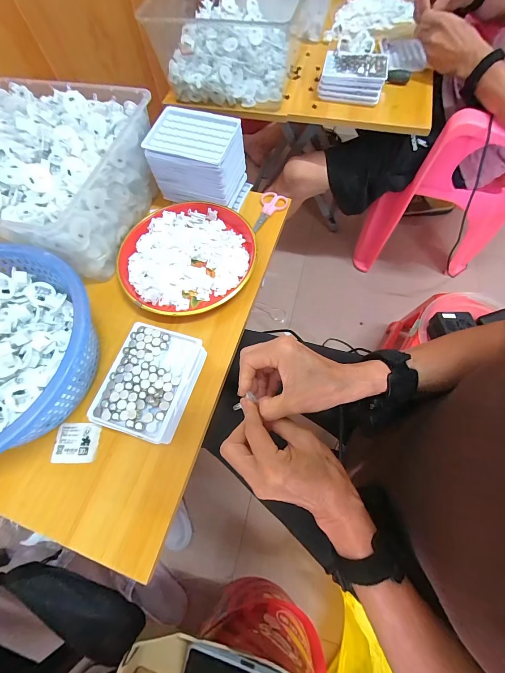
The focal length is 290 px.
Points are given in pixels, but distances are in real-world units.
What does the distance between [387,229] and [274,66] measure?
0.525 m

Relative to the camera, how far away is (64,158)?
1.299 feet

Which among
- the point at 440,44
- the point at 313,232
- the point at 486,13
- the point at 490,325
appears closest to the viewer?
the point at 490,325

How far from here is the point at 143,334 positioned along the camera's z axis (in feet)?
1.225

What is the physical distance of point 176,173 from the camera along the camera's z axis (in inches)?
18.10

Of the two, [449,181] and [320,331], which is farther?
[320,331]

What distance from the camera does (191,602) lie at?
67.6 cm

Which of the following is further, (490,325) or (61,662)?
(61,662)

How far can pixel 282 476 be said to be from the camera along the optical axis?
0.229 meters

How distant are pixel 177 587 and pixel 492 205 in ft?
4.221

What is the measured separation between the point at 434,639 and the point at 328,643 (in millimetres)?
637

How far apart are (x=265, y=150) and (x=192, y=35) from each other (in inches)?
23.54

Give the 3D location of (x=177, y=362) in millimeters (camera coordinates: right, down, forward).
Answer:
(-94, 32, 362)

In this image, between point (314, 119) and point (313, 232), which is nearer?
point (314, 119)

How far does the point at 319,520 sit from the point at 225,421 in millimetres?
274

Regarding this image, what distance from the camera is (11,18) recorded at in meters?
0.603

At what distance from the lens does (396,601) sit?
228mm

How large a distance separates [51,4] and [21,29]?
18.0cm

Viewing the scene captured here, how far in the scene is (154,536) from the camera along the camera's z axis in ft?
1.080

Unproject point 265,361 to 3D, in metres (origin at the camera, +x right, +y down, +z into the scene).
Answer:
(0.012, 0.025, 0.279)

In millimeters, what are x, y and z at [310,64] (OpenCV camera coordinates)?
(139, -647, 685)

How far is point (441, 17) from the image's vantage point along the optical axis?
0.553m

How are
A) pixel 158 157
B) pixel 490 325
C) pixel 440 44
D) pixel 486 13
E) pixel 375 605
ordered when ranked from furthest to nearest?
pixel 486 13 > pixel 440 44 > pixel 158 157 > pixel 490 325 > pixel 375 605
